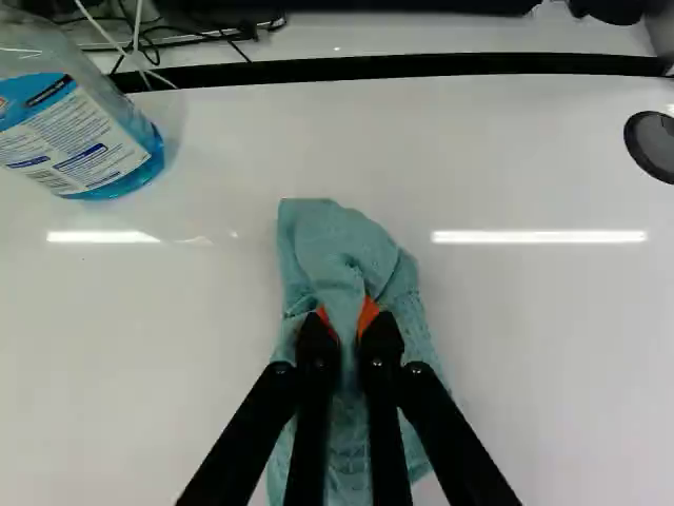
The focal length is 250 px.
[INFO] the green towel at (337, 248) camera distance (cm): 14.8
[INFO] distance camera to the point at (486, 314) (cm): 21.1
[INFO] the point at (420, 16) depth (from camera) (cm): 29.6
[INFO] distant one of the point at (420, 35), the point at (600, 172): point at (420, 35)
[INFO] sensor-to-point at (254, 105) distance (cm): 27.3
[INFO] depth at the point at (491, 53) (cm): 27.9
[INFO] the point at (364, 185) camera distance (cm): 24.6
